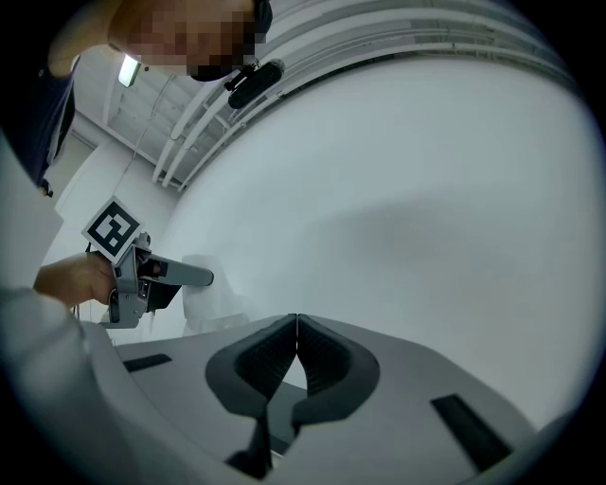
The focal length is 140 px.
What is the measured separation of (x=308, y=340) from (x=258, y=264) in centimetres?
22.1

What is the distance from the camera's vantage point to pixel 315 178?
30.2 centimetres

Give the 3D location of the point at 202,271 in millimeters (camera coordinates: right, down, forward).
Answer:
(-153, 44, 187)

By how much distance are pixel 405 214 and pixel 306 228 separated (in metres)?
0.163

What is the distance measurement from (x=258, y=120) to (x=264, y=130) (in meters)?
0.425

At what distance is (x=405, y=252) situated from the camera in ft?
0.522

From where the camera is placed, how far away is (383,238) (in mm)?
182

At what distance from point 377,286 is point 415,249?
68 mm

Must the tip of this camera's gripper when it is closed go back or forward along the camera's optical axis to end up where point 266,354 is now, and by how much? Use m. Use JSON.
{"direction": "back", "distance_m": 0.037}

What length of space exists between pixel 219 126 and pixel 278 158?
4.270 feet

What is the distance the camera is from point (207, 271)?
197 millimetres

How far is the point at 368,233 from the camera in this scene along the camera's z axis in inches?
7.68

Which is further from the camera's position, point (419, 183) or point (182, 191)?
point (182, 191)

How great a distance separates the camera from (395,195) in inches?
7.62

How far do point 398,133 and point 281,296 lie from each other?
41.3 centimetres

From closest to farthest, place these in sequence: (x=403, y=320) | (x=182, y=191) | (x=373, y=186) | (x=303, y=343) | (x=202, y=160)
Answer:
1. (x=303, y=343)
2. (x=403, y=320)
3. (x=373, y=186)
4. (x=202, y=160)
5. (x=182, y=191)

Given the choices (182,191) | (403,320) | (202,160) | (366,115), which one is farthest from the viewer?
(182,191)

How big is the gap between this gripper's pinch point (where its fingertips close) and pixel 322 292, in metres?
0.099

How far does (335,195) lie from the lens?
0.834ft

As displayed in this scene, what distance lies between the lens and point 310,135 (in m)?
0.409

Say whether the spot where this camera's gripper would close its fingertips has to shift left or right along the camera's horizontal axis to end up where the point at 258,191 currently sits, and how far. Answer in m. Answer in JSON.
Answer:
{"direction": "left", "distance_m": 0.129}

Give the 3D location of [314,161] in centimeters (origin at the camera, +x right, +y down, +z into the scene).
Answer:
(2.8, -20.4, 33.2)

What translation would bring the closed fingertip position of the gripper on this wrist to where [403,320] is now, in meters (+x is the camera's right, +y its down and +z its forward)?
(0.121, 0.037, 0.026)

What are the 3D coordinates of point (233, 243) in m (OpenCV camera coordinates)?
(-0.193, 0.004, 0.368)

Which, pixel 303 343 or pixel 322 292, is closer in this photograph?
pixel 303 343

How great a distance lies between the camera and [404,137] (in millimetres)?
223

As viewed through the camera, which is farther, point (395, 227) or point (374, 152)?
point (374, 152)
